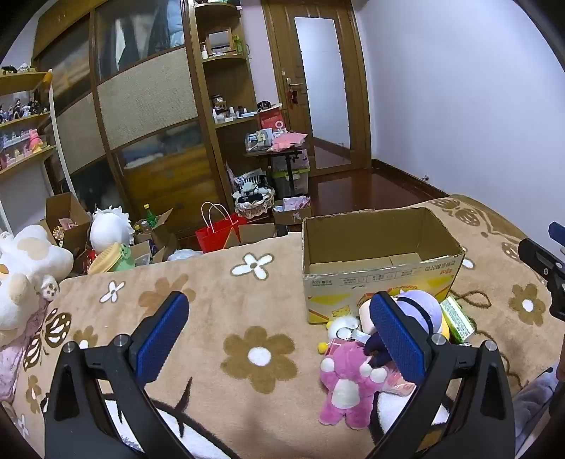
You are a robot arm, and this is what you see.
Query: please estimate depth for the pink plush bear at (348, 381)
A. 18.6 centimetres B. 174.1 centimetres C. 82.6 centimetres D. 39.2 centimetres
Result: A. 18.6 centimetres
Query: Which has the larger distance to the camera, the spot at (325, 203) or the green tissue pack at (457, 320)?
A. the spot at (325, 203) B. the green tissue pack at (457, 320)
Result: A. the spot at (325, 203)
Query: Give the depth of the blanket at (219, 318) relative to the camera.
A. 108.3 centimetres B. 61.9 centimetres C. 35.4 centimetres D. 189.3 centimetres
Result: C. 35.4 centimetres
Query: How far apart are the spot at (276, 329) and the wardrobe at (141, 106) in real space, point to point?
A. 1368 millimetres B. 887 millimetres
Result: A. 1368 millimetres
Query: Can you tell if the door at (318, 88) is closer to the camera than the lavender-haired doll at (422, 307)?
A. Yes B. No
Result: B. No
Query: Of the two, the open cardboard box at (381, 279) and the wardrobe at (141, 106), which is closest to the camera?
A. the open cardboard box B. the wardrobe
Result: A. the open cardboard box
